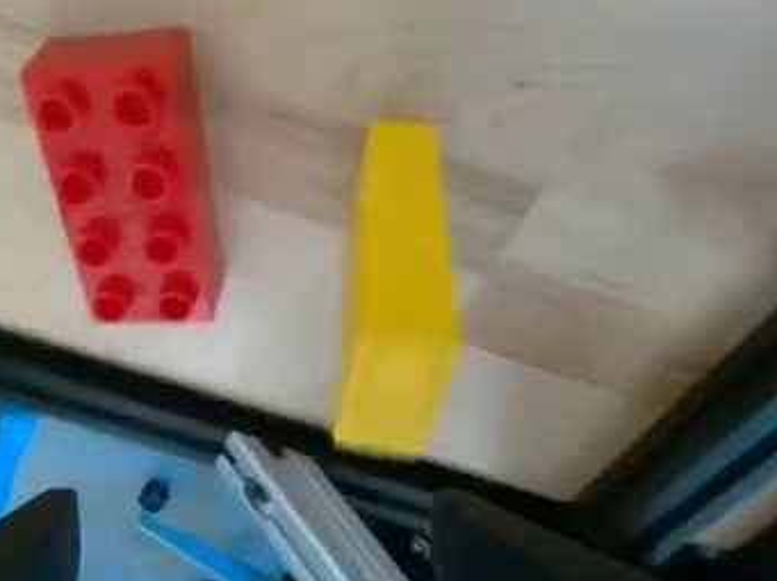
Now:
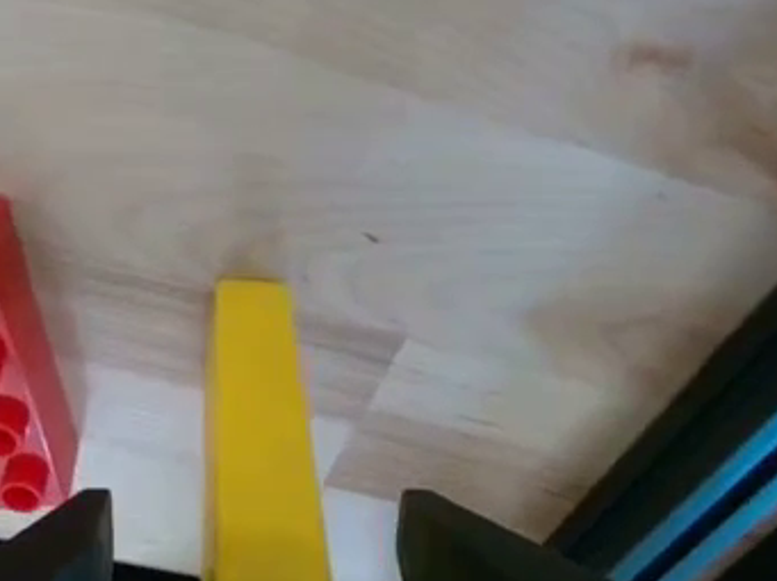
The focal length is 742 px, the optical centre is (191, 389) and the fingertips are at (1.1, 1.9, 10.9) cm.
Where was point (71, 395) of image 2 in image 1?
[224, 225]
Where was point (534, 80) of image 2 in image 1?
out of view
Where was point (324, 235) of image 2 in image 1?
[477, 78]
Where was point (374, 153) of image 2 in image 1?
out of view
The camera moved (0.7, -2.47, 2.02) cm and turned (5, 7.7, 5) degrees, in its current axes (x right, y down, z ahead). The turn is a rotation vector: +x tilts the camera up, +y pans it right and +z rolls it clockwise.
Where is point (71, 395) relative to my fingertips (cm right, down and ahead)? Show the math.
In image 1: (224, 225)
Lens distortion: small
With the camera's turn undone = (224, 225) rotated by (-5, -7.7, -5) degrees = (113, 293)
Shift in y = 293 - 395 = -102 px
Pixels from centre = 293 - 389 = -96 px
Depth = (focal length * move down - pixels from centre * move ahead) / shift = (742 * (-2.47) - (-96) * 2.02) / (-102) = (-1832.74 - (-193.92)) / (-102) = -1638.82 / (-102) = 16.1 cm
Right of the camera = (x - centre x) * depth / focal length = (71 - 191) * 16.1 / 742 = -2.6 cm
Down from the camera = (y - centre y) * depth / focal length = (395 - 389) * 16.1 / 742 = 0.1 cm
From the fingertips = (right, down, depth) - fingertips = (-2.6, 0.1, 16.1) - (1.1, 1.9, 10.9) = (-3.7, -1.8, 5.2) cm
Between the fingers? no
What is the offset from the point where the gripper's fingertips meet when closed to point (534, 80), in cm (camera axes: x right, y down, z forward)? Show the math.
In image 1: out of view, so can't triangulate
Depth by eye ~ 12.3 cm
Right of the camera = (x - centre x) * depth / focal length = (534 - 191) * 12.3 / 742 = 5.7 cm
Down from the camera = (y - centre y) * depth / focal length = (80 - 389) * 12.3 / 742 = -5.1 cm
From the fingertips = (right, down, depth) - fingertips = (5.7, -5.1, 12.3) - (1.1, 1.9, 10.9) = (4.6, -7.0, 1.4) cm
Between the fingers? no
